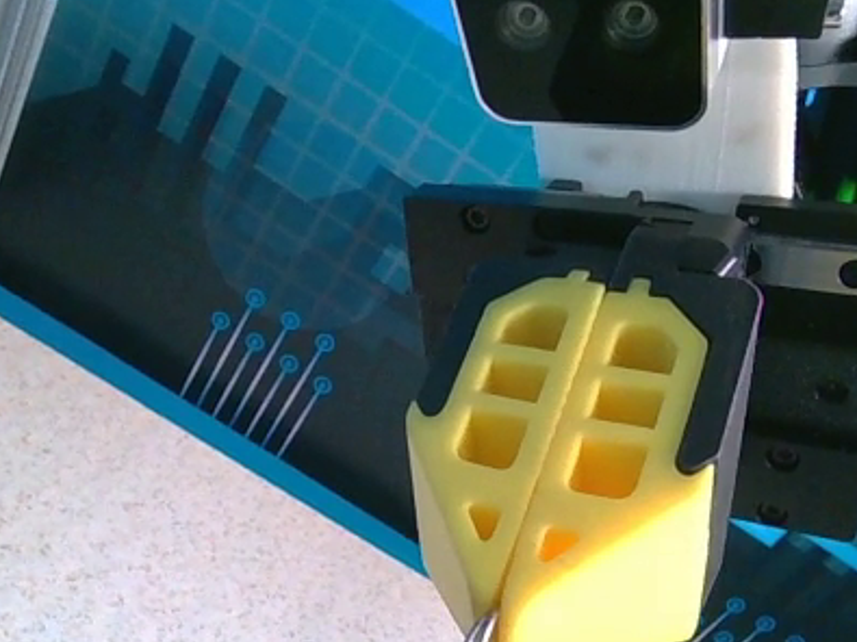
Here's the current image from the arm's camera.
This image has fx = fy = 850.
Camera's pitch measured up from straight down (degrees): 66
